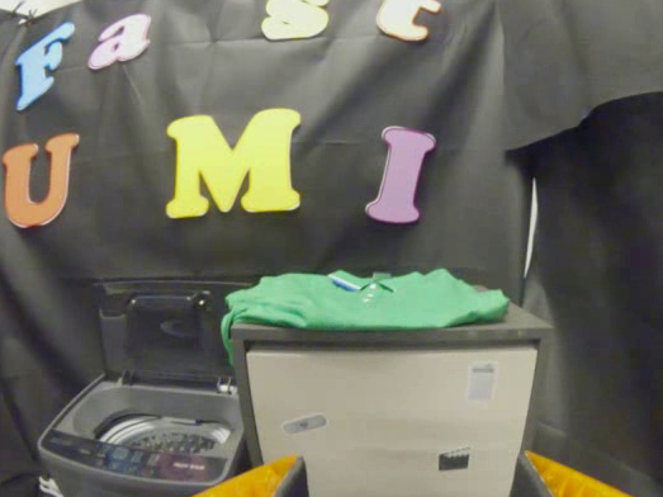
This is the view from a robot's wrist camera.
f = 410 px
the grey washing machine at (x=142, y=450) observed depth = 520 millimeters
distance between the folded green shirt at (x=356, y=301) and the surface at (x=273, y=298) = 110 millimeters
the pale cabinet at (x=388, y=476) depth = 449 millimeters
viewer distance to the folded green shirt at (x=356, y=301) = 529 millimeters
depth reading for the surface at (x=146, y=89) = 992 millimeters
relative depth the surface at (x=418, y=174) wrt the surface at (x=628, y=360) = 474 millimeters
